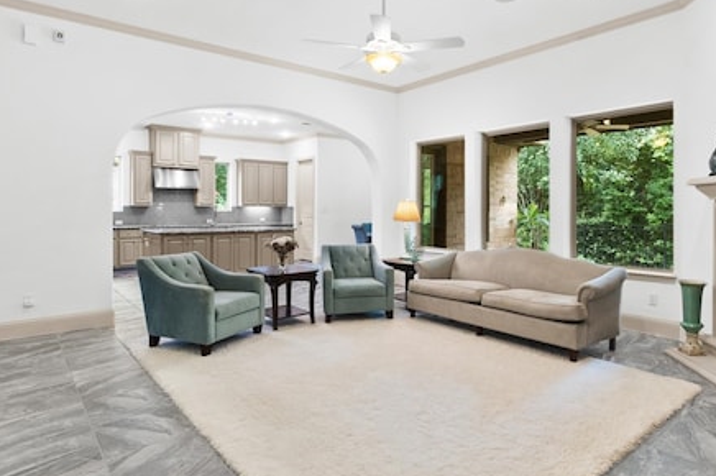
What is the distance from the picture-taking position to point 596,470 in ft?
7.72

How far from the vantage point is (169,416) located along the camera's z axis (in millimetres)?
3204

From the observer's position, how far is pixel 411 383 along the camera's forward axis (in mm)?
3607

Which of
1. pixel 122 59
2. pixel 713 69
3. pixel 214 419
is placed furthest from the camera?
pixel 122 59

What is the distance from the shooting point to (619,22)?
4.67 metres

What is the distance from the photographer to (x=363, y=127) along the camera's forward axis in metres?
7.29

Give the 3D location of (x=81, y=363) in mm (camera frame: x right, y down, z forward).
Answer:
(-2202, 994, 4270)

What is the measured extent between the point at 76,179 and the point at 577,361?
199 inches

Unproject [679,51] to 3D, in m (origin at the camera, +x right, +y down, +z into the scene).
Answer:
(3.03, -1.76, 4.26)

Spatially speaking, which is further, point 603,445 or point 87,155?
point 87,155

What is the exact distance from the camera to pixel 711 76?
3839 millimetres

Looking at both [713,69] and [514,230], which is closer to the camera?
[713,69]

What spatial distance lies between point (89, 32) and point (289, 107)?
2.32 meters

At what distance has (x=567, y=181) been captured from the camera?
17.5ft

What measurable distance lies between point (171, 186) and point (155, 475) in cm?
808

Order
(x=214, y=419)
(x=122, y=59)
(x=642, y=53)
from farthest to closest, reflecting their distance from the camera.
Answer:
(x=122, y=59) → (x=642, y=53) → (x=214, y=419)

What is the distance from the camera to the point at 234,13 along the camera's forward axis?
4.94 m

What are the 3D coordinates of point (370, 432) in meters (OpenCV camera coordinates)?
(0.08, 1.09, 2.86)

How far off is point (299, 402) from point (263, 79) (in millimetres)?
4378

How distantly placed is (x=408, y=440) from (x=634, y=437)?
4.09 feet

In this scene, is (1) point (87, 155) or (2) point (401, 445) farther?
(1) point (87, 155)

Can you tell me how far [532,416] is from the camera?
297 cm

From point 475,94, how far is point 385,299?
9.91 ft
